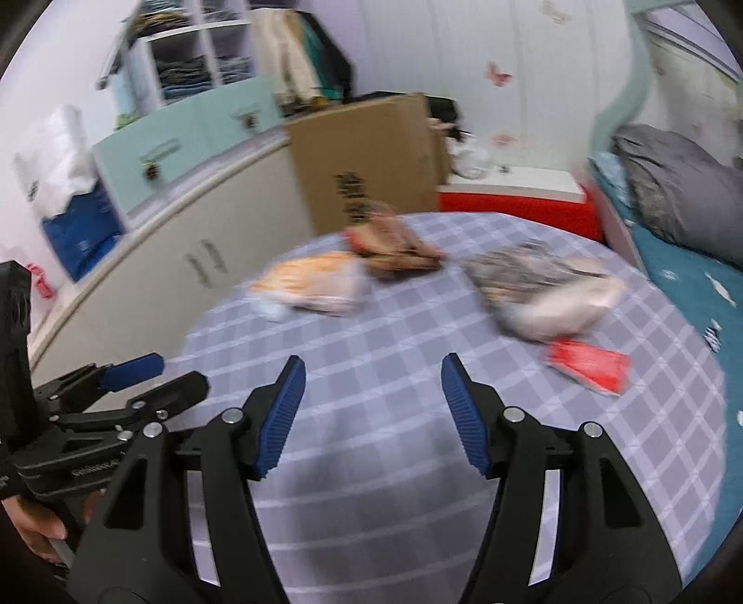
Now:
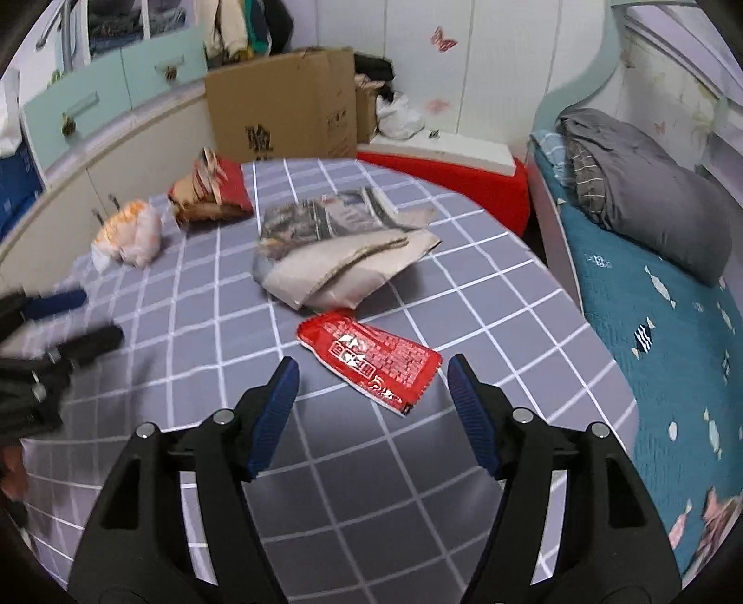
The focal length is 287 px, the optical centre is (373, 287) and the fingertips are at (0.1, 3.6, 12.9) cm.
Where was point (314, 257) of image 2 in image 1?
[563, 300]
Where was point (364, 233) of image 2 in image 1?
[573, 280]
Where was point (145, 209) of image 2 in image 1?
[346, 260]
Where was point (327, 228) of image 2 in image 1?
[535, 276]
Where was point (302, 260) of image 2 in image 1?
[553, 303]
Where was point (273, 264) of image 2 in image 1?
[520, 307]
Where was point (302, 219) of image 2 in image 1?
[511, 270]
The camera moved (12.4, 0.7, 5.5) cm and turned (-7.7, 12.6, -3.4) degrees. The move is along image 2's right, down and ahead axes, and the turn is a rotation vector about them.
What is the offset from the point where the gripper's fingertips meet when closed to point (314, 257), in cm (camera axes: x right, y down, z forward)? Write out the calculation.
In image 1: (563, 300)
Lens distortion: too large to triangulate
Estimated depth ≈ 14.6 cm
Right of the camera = (x − centre x) × depth / focal length = (314 − 373) × 14.6 / 287 = -3.0 cm
Down from the camera = (y − centre y) × depth / focal length = (257 − 287) × 14.6 / 287 = -1.5 cm
Offset = (right, down, depth) − fingertips = (-3.0, -1.5, 14.6) − (0.1, 3.6, 12.9) = (-3.1, -5.1, 1.7) cm
Between the fingers? no
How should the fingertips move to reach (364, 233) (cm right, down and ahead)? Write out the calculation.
In image 1: (573, 280)
Lens distortion: too large to triangulate
Estimated depth ≈ 16.0 cm
Right of the camera = (x − centre x) × depth / focal length = (364 − 373) × 16.0 / 287 = -0.5 cm
Down from the camera = (y − centre y) × depth / focal length = (233 − 287) × 16.0 / 287 = -3.0 cm
Offset = (right, down, depth) − fingertips = (-0.5, -3.0, 16.0) − (0.1, 3.6, 12.9) = (-0.6, -6.6, 3.1) cm
Between the fingers? no
